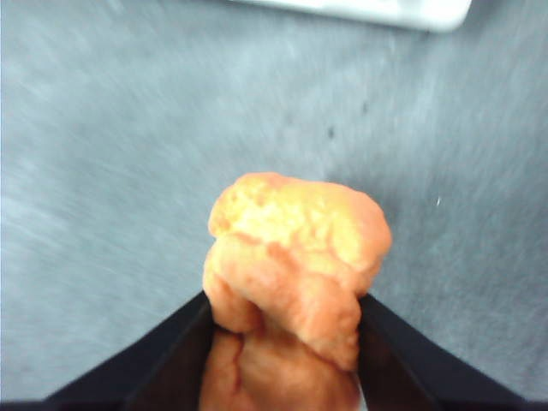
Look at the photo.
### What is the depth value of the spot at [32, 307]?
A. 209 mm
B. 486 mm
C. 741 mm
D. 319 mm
A

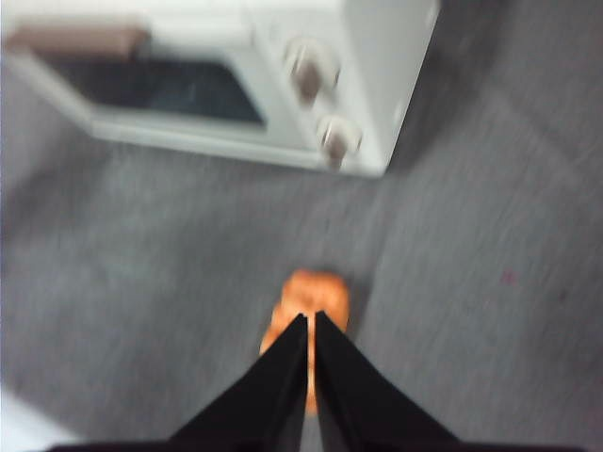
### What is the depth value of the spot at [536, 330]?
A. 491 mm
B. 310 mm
B

